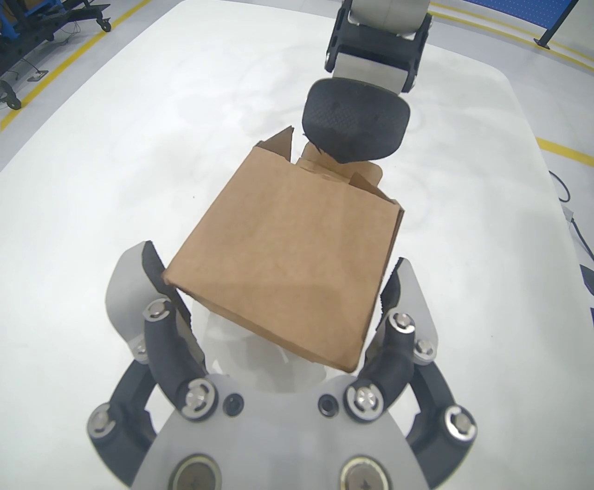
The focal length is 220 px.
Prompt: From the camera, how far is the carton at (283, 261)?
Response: 3.5 inches

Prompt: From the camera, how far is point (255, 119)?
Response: 9.5 inches

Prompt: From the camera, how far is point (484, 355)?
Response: 6.2 inches

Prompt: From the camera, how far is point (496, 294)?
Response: 7.1 inches

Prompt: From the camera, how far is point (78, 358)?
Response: 5.5 inches

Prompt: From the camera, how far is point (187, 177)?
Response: 8.1 inches

